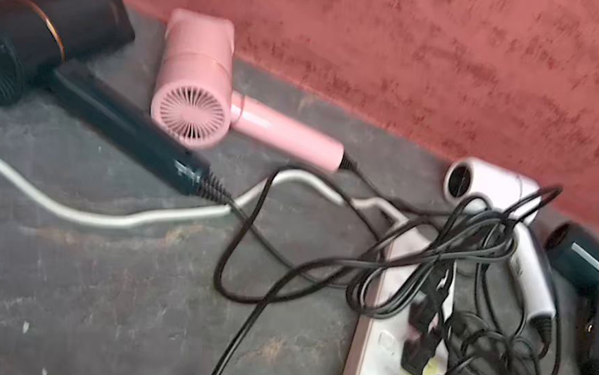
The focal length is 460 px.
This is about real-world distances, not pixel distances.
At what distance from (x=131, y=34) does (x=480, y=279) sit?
45.1 cm

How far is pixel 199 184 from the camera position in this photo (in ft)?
1.27

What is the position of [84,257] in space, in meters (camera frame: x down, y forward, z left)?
(0.045, 0.329, 0.144)

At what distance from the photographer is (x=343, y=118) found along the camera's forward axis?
61.1cm

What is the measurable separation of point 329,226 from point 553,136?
0.44 metres

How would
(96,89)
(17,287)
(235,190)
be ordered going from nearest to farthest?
(17,287) < (96,89) < (235,190)

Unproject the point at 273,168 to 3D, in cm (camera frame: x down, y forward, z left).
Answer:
(-1.8, 48.1, 2.4)

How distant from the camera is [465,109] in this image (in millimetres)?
656

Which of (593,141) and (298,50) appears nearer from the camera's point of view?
(298,50)

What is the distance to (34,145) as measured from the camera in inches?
14.45

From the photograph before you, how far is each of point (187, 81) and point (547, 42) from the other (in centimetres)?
46.8

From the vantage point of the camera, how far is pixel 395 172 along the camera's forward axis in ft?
1.94

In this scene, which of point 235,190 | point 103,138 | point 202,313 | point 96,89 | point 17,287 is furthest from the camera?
point 235,190

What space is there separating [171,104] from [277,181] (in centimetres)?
11.7

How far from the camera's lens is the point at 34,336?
0.934ft

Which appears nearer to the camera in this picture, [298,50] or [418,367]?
[418,367]

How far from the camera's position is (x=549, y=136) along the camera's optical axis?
0.69 m

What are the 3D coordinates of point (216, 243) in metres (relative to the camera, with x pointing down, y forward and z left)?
(0.043, 0.386, 0.065)

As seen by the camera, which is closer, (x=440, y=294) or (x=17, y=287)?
(x=17, y=287)

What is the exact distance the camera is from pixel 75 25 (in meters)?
0.38

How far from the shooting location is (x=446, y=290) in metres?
0.40

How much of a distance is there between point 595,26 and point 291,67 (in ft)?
1.30

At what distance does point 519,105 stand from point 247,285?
1.607 ft
